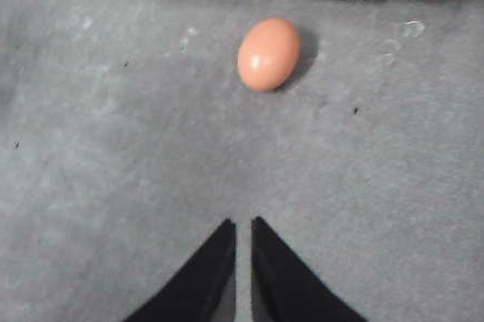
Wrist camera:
- What lateral correction lines the TCP up with the egg, in centimetres? Reply in plain English.
- In the left-right direction, the egg is displaced from the claw by 2.0 centimeters right.
- Checking: how far is the egg from my camera right now, in centimetres? Reply in plain English.
- From the viewpoint of this photo, the egg is 35.4 centimeters away.
